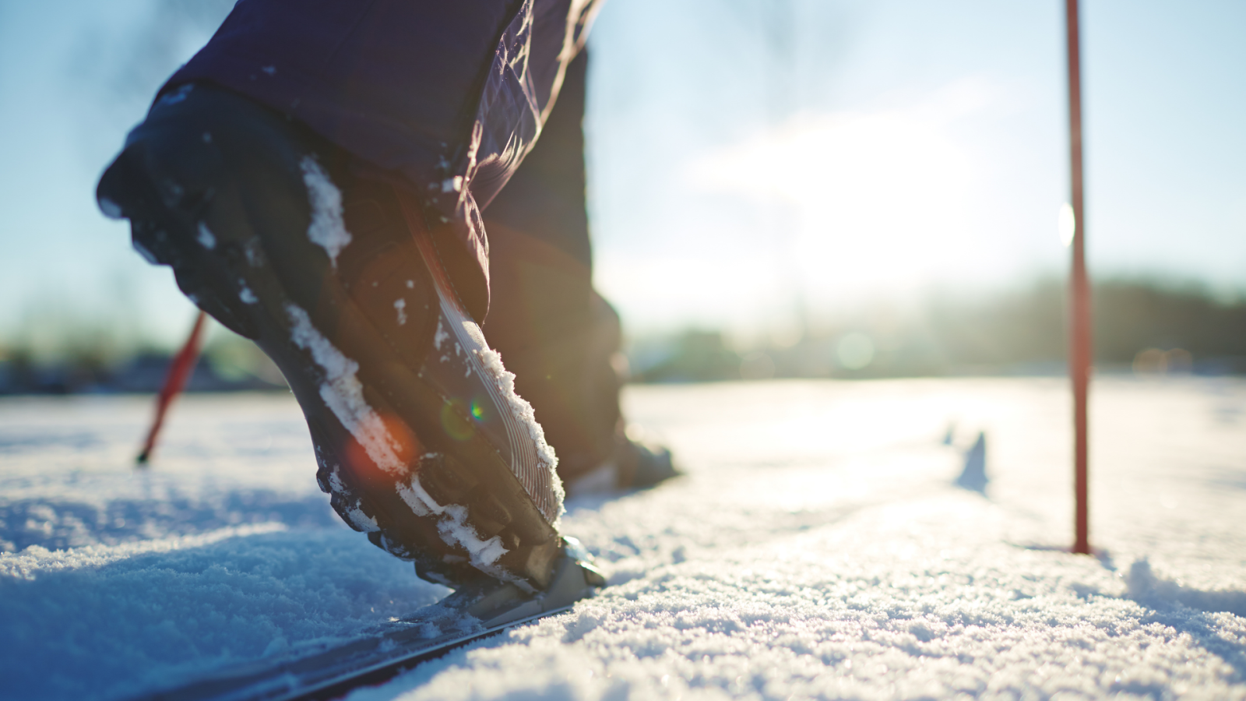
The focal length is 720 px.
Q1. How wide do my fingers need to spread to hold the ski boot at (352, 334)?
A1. 84 millimeters

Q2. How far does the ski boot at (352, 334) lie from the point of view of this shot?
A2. 307 millimeters

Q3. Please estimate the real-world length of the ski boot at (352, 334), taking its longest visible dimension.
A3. 280 millimeters

